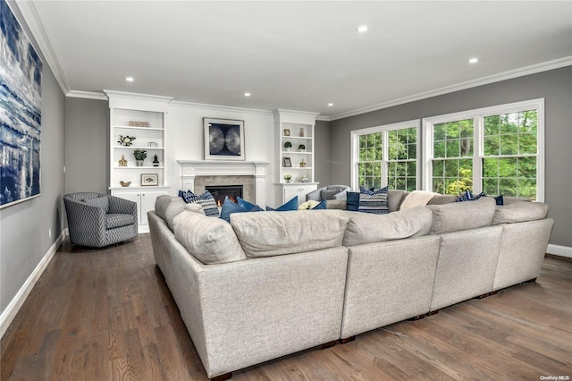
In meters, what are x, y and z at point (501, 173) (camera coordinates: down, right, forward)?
(-0.25, 3.30, 5.15)

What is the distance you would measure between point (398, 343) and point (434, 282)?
59 centimetres

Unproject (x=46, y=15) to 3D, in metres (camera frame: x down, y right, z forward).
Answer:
(-1.59, -2.18, 3.06)

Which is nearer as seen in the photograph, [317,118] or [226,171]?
[226,171]

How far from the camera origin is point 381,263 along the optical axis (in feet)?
7.08

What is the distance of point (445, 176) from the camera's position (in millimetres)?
5988

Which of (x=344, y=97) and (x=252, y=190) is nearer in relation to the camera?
(x=344, y=97)

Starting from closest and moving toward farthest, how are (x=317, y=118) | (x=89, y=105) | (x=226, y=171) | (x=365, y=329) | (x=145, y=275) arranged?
(x=365, y=329)
(x=145, y=275)
(x=89, y=105)
(x=226, y=171)
(x=317, y=118)

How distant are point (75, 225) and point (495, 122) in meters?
6.42

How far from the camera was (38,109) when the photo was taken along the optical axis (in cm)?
347

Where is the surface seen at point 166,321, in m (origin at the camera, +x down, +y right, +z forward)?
(0.97, -0.88, 2.50)

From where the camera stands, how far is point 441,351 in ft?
6.81

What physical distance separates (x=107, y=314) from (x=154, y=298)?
412 mm

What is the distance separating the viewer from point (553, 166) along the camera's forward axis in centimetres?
450

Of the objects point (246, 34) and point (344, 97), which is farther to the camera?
point (344, 97)

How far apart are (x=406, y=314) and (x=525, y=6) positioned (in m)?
2.81

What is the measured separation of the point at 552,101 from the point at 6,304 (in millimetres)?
6262

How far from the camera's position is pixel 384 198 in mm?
5238

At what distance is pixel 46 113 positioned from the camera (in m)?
4.07

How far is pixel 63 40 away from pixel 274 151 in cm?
479

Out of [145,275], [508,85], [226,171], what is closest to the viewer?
[145,275]

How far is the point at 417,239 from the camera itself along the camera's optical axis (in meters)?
2.34

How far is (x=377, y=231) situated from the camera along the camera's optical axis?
219cm
